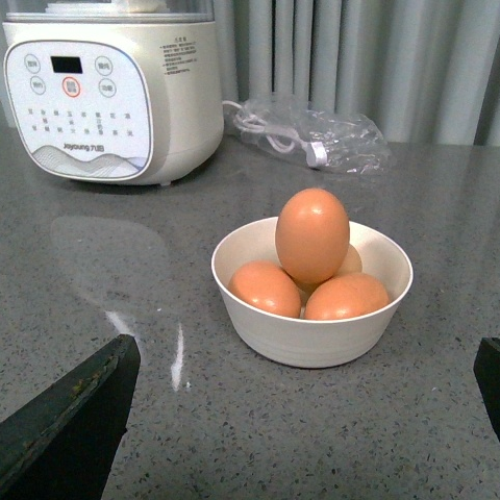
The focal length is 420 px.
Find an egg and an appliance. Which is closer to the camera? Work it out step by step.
Egg: pixel (259, 281), depth ≈ 24.2 cm
Appliance: pixel (114, 88), depth ≈ 38.2 cm
Compare the depths: 24.2 < 38.2
Answer: egg
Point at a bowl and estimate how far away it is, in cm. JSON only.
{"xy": [294, 343], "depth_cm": 22.1}
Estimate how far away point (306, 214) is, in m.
0.23
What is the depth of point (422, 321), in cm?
27.6
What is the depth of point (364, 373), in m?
0.24
